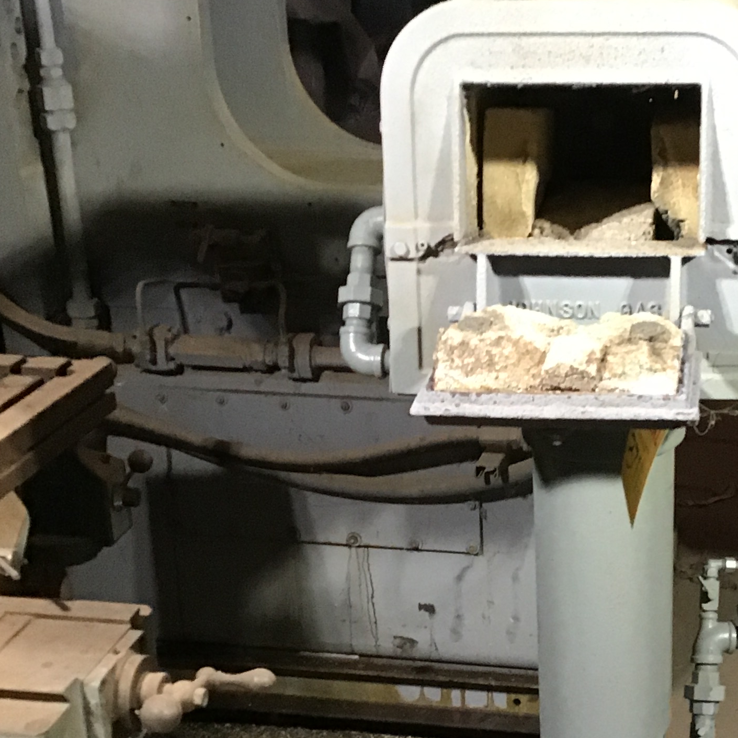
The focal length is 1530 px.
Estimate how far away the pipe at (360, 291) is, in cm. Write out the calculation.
Endpoints: (362, 212), (366, 374)
True span ≈ 15.4 cm
Apparent span = √((366 - 362)² + (374 - 212)²) = 162 px
Distance from the camera = focal length × true span / apparent span = 1530 × 15.4 / 162 = 145.4 cm
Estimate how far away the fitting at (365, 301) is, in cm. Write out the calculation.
Endpoints: (362, 212), (366, 374)
True span ≈ 15.4 cm
Apparent span = √((366 - 362)² + (374 - 212)²) = 162 px
Distance from the camera = focal length × true span / apparent span = 1530 × 15.4 / 162 = 145.4 cm
